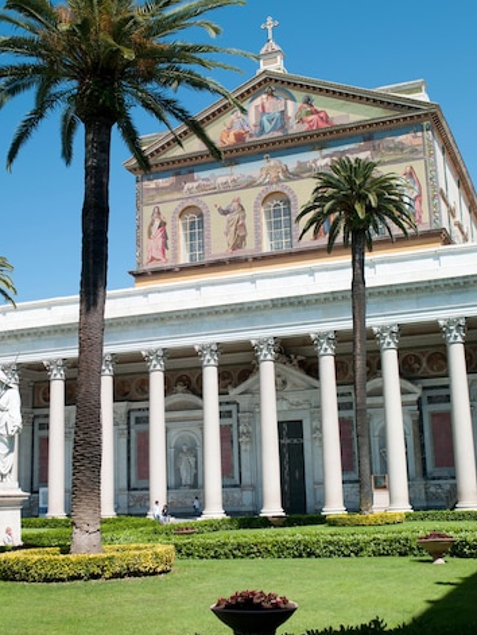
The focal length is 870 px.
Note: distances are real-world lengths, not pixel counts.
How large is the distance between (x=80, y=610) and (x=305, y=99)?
116ft

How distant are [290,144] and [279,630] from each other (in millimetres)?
35902

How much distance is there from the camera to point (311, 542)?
2368cm

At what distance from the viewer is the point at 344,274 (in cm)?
3956

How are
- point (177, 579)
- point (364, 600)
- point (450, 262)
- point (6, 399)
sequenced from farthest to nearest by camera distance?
point (450, 262)
point (6, 399)
point (177, 579)
point (364, 600)

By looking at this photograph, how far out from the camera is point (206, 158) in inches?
1855

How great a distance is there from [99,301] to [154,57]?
6347mm

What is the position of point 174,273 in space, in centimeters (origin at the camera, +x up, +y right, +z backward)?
(239, -344, -4659)

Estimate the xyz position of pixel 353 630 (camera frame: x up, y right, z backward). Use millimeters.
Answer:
(-3101, 1143, -8699)

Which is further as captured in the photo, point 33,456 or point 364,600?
point 33,456

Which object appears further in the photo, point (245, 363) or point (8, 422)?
point (245, 363)

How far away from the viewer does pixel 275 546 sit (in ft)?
78.4

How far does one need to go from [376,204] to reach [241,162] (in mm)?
14322

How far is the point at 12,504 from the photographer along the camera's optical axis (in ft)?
77.0

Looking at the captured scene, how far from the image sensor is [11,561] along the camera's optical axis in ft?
61.6

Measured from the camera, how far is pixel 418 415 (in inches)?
1711

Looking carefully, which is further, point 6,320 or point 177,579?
point 6,320

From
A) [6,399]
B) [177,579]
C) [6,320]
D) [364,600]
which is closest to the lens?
[364,600]

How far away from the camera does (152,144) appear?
48.3m

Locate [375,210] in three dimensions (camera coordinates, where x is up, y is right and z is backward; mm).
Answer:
(4212, 5410, -34250)

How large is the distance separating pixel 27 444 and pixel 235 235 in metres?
17.8

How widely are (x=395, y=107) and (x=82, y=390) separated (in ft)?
92.8

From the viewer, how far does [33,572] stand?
18.3 metres
